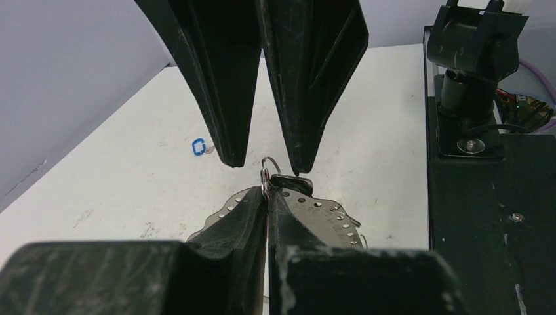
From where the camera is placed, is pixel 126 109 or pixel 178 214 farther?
pixel 126 109

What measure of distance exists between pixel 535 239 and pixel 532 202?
45mm

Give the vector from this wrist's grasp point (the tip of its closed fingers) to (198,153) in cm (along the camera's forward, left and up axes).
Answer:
(34.8, 13.2, 3.0)

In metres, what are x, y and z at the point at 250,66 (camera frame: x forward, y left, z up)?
(0.160, 0.014, 0.053)

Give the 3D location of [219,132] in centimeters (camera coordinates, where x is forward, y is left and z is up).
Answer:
(14.0, 2.8, 1.4)

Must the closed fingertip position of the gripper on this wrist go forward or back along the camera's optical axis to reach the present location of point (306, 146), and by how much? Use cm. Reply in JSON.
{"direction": "back", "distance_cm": 2.0}

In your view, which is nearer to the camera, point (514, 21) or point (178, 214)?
point (514, 21)

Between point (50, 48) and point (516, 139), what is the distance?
0.857m

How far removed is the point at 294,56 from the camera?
109 millimetres

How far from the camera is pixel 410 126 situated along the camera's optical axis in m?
0.420

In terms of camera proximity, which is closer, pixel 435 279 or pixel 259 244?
pixel 435 279

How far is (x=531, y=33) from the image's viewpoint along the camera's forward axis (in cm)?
51.1

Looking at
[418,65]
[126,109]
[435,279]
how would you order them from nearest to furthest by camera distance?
[435,279] < [418,65] < [126,109]

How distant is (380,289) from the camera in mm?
30

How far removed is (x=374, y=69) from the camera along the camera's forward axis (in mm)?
554

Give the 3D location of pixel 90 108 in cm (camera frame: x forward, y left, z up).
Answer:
(69.9, 46.4, 13.0)

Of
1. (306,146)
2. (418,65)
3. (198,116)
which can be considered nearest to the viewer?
(306,146)

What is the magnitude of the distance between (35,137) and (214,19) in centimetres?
67.5

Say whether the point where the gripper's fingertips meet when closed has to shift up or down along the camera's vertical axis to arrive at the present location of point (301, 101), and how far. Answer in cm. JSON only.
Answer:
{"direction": "up", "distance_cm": 4.2}

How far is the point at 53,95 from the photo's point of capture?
621 millimetres

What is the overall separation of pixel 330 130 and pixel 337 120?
2.7 cm

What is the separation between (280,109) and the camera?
122 mm

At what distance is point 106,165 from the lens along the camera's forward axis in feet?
1.786

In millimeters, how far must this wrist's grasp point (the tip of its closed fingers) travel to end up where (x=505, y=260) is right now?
257

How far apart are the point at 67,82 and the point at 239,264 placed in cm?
77.5

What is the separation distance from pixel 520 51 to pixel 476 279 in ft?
1.446

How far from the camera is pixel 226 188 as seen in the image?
42.1 centimetres
